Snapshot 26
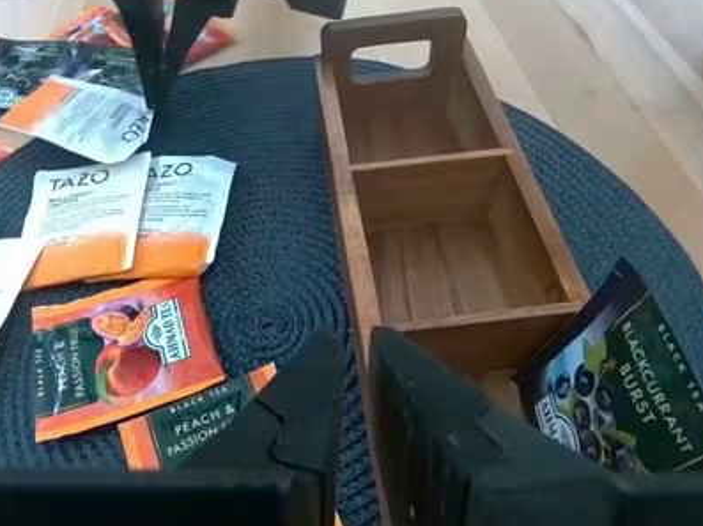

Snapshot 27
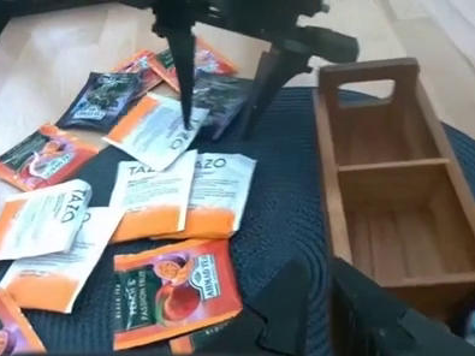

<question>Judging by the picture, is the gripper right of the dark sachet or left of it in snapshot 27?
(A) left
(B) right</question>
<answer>(B)</answer>
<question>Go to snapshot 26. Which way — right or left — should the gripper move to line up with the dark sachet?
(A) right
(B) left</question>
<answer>(A)</answer>
